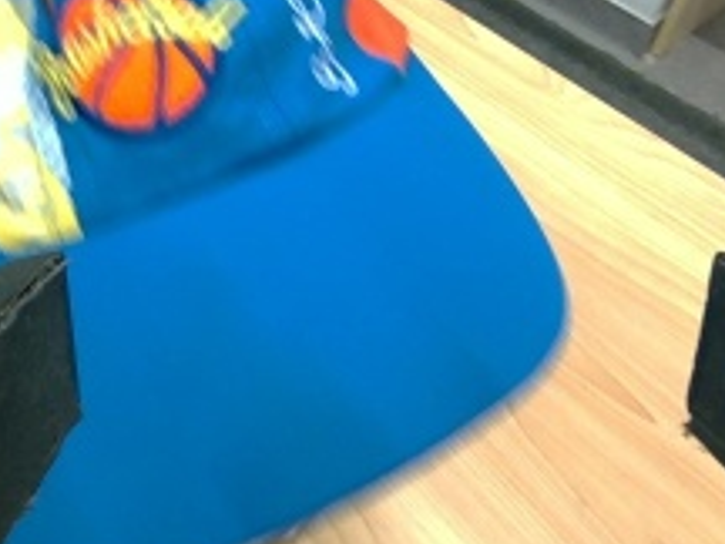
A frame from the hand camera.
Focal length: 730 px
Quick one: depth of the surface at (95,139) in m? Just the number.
0.146
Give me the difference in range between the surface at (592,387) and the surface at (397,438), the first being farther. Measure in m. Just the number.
0.270
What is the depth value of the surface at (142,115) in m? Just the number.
0.144
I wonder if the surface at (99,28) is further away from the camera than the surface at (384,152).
no
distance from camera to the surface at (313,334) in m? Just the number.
0.137
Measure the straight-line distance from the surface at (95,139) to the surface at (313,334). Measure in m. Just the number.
0.061
